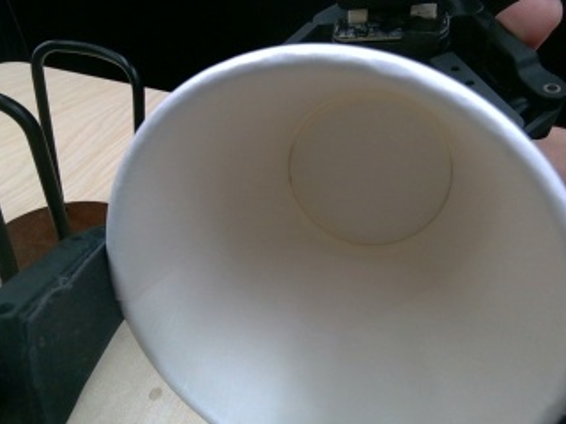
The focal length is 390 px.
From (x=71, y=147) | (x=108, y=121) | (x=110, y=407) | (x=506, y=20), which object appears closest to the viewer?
(x=506, y=20)

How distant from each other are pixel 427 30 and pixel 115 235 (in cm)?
15.1

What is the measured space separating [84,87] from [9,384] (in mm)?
540

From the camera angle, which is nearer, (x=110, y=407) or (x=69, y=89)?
(x=110, y=407)

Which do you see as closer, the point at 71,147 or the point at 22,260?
the point at 22,260

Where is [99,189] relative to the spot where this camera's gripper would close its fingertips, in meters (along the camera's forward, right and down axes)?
(0.205, -0.161, -0.026)

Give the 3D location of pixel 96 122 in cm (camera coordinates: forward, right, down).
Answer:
(42.2, -21.0, -10.1)

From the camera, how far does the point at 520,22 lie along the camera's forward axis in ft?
0.47

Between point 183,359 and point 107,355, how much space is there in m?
0.14

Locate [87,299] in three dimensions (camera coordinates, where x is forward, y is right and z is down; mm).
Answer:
(61, -32, 14)

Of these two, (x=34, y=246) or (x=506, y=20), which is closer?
(x=506, y=20)

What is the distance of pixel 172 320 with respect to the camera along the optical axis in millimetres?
92

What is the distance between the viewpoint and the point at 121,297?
0.07 meters

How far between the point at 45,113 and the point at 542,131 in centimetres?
25.8

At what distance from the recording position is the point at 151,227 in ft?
0.27

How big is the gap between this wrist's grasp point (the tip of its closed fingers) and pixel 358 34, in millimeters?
103

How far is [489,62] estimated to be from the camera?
0.493 feet

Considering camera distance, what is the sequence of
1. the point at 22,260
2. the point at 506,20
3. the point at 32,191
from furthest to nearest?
the point at 32,191
the point at 22,260
the point at 506,20

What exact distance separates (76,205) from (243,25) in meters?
0.53

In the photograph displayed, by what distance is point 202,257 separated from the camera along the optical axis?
96 millimetres

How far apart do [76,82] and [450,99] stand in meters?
0.57

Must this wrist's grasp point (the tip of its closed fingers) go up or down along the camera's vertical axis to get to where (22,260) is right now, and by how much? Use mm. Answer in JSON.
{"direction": "down", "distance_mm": 22}

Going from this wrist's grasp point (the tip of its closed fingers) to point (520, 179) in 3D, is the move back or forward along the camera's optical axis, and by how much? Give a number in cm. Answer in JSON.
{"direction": "back", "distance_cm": 5.4}

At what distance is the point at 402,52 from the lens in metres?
0.16

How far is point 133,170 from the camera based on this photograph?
0.07 meters

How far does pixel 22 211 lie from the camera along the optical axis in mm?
283

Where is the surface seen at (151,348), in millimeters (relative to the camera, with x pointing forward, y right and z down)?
(81, -28, 30)
